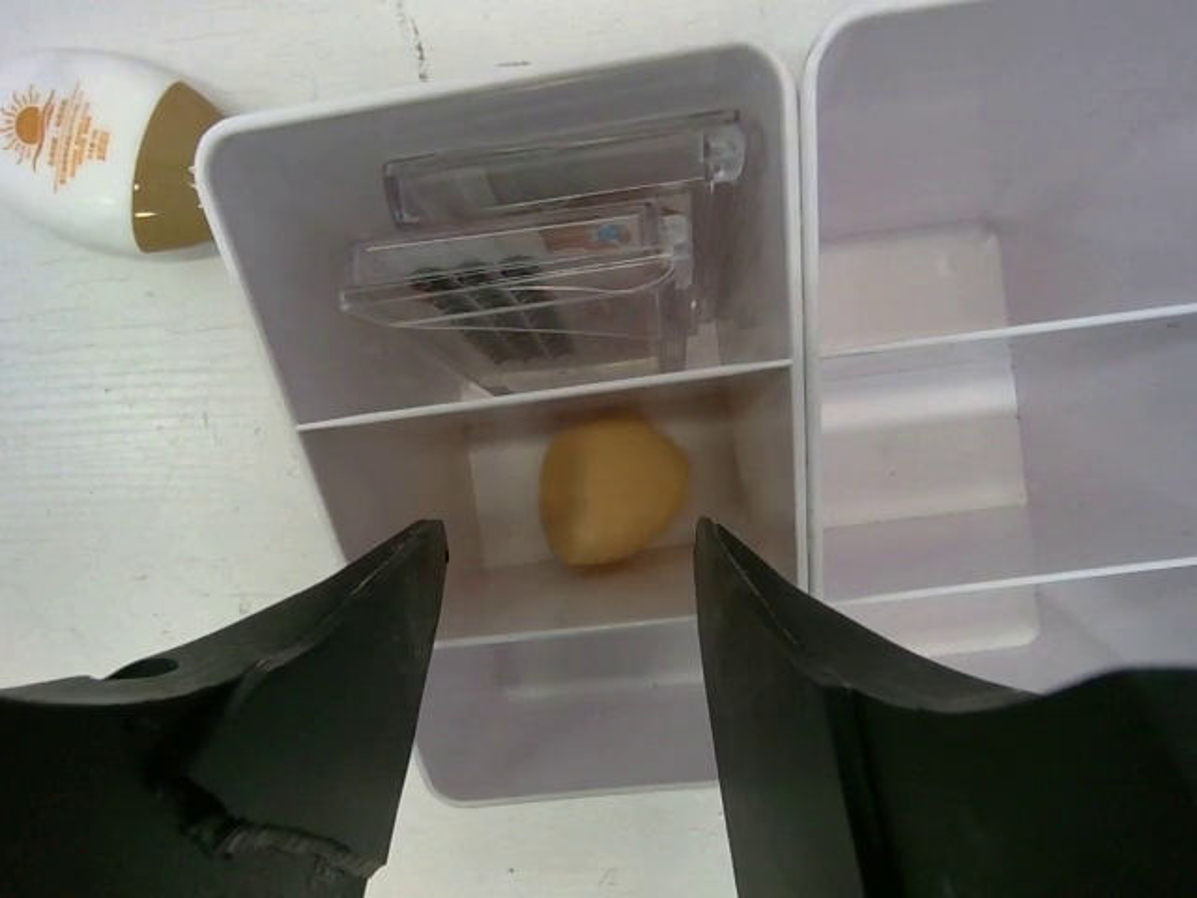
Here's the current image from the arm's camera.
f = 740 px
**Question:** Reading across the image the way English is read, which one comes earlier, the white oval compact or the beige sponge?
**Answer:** The white oval compact.

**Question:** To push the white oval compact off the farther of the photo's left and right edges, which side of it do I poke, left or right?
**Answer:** Left.

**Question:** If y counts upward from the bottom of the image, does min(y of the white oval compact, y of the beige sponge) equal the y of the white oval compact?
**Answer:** No.

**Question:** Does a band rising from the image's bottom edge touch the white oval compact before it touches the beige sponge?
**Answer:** No.

